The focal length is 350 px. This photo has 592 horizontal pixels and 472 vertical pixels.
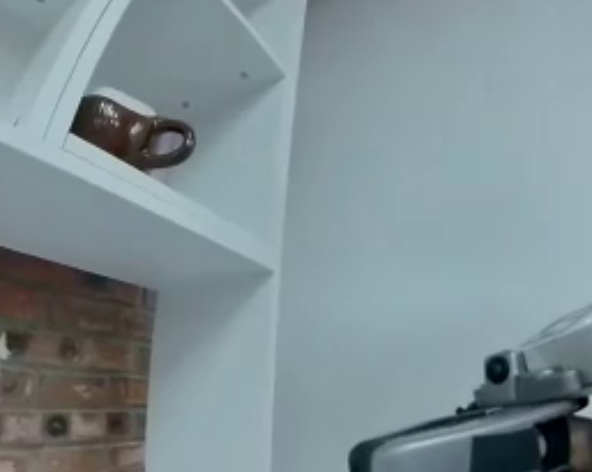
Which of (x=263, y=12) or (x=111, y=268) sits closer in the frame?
(x=111, y=268)

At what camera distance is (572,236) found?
1.811 ft

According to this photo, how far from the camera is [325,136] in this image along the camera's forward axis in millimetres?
973

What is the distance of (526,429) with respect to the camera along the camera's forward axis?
110 millimetres

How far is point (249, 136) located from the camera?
1.802 feet

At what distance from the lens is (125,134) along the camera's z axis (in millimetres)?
305

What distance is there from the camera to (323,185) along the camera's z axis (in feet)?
2.985

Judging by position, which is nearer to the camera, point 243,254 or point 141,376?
point 243,254

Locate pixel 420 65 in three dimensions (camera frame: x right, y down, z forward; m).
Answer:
(0.320, -0.473, 0.902)

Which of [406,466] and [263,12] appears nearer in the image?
[406,466]

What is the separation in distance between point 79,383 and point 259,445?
312 millimetres

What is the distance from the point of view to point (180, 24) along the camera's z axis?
18.68 inches

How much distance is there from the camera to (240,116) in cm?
58.1

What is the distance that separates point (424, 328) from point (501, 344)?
0.151 meters

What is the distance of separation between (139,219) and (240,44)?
13.11 inches

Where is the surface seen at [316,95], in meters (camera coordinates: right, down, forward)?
(0.057, -0.426, 1.060)

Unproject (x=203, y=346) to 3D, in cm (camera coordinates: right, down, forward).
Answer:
(-13.3, 15.1, 46.8)

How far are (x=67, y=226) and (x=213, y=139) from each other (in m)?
0.316

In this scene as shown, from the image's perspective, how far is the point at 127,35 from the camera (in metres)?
0.486

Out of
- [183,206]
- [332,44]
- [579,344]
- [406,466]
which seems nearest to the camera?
[406,466]

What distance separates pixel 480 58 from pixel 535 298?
0.632m

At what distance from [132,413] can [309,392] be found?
0.373 meters

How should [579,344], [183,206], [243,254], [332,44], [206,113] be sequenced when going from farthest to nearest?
[332,44]
[206,113]
[243,254]
[183,206]
[579,344]
